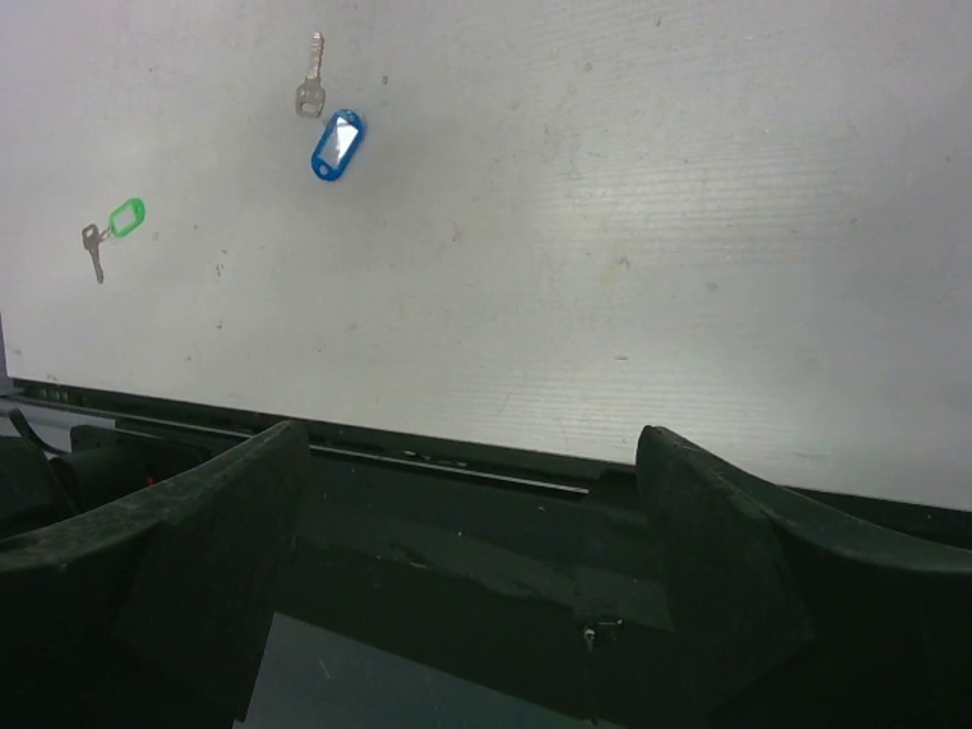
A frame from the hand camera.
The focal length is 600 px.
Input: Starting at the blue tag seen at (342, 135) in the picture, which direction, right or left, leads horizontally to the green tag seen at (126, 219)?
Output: left
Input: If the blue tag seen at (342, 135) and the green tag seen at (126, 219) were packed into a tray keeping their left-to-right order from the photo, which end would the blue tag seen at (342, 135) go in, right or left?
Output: right
